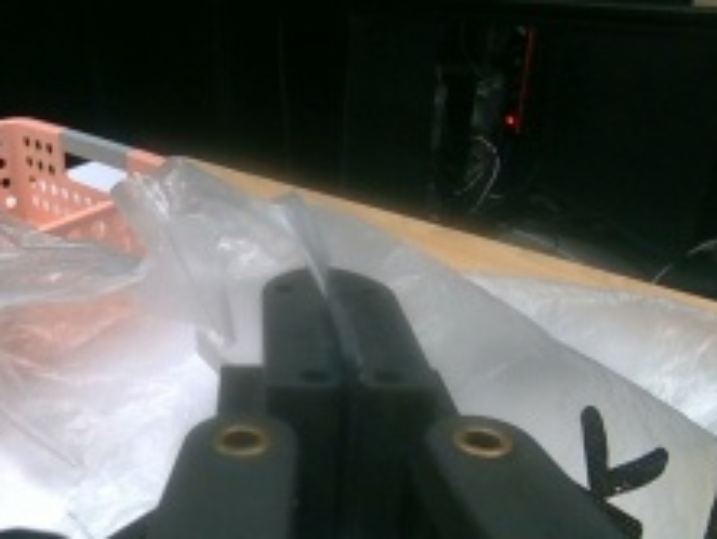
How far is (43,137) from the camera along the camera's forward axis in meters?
0.498

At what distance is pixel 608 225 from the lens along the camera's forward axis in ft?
6.184

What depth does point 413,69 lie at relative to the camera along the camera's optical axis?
5.499 feet

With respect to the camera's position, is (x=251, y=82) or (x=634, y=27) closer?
(x=634, y=27)

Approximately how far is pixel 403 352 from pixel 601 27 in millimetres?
1046

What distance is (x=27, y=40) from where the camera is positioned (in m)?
1.319

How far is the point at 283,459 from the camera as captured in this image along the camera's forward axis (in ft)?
0.222

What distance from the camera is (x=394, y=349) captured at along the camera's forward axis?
89 millimetres

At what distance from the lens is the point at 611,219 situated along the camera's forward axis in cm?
188.1

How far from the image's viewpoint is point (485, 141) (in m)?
2.012

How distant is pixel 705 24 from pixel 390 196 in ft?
2.908

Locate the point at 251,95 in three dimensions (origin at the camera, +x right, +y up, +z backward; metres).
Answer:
(-0.237, 0.377, -1.543)

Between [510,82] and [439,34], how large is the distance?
0.361 meters

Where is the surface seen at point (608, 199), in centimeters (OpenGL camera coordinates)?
(61.5, 17.1, -187.3)

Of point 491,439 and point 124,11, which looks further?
point 124,11

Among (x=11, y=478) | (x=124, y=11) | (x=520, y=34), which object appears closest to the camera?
(x=11, y=478)

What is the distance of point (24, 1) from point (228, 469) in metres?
1.477

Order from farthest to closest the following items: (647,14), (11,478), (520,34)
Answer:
1. (520,34)
2. (647,14)
3. (11,478)

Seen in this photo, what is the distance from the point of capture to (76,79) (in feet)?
4.740

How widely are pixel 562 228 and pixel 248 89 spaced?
0.945 meters

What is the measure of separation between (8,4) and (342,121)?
0.696m

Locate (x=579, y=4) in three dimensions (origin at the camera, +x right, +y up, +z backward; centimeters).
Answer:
(29.8, 36.2, -103.7)

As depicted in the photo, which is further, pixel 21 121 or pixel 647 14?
pixel 647 14
